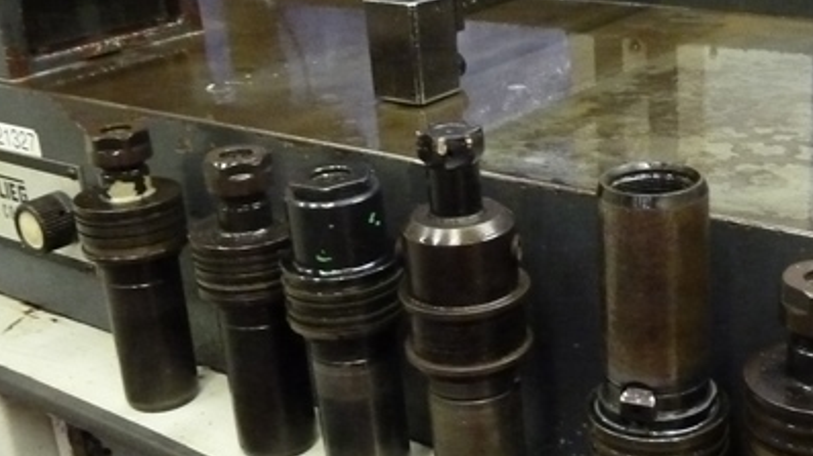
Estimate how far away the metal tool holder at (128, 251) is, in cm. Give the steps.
Edges: (124, 124), (149, 412)
Real span ~ 23.5 cm
Span in pixels = sqrt((149 - 124)**2 + (412 - 124)**2) = 289 px
Focal length ~ 1180 px
Depth = focal length * real span / span in pixels = 1180 * 23.5 / 289 = 96.0 cm
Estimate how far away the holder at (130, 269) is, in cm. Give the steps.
Edges: (124, 124), (149, 412)
Real span ~ 23.5 cm
Span in pixels = sqrt((149 - 124)**2 + (412 - 124)**2) = 289 px
Depth = focal length * real span / span in pixels = 1180 * 23.5 / 289 = 96.0 cm
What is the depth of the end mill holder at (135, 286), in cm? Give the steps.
Edges: (120, 125), (152, 413)
Real span ~ 23.5 cm
Span in pixels = sqrt((152 - 120)**2 + (413 - 125)**2) = 290 px
Depth = focal length * real span / span in pixels = 1180 * 23.5 / 290 = 95.6 cm
